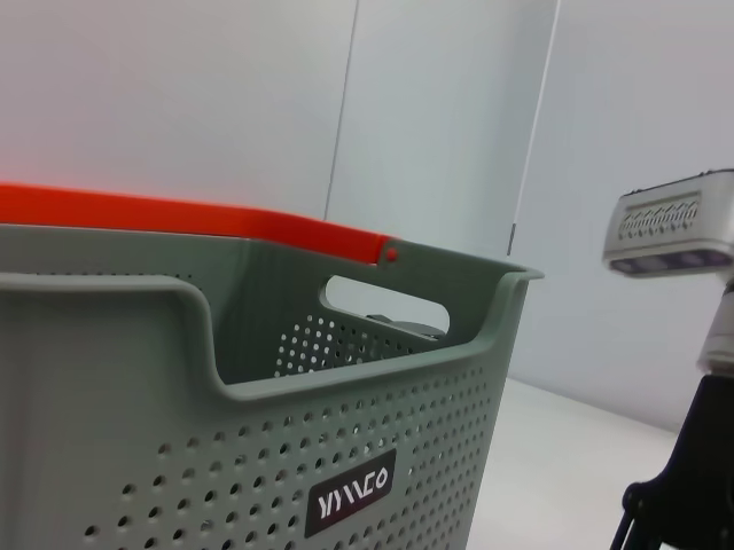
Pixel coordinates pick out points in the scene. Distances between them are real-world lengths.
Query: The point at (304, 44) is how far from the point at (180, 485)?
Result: 43 cm
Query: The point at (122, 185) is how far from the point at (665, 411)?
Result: 69 cm
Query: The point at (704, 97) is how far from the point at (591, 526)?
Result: 53 cm
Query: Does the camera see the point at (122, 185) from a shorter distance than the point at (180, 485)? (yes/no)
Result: no
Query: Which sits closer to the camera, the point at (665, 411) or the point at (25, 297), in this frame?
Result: the point at (25, 297)
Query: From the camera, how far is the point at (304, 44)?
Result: 56 cm
